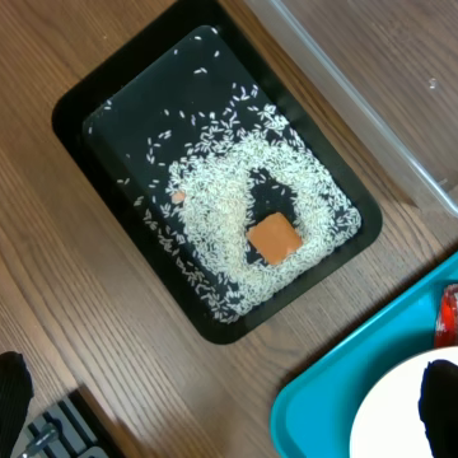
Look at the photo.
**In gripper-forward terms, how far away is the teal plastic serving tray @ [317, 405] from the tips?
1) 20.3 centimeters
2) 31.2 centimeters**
1)

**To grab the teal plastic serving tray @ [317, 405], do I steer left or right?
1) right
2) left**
1)

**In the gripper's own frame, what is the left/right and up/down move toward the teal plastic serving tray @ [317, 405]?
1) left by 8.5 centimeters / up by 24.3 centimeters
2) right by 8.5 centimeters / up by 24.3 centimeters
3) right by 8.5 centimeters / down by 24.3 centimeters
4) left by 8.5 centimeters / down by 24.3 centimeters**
3)

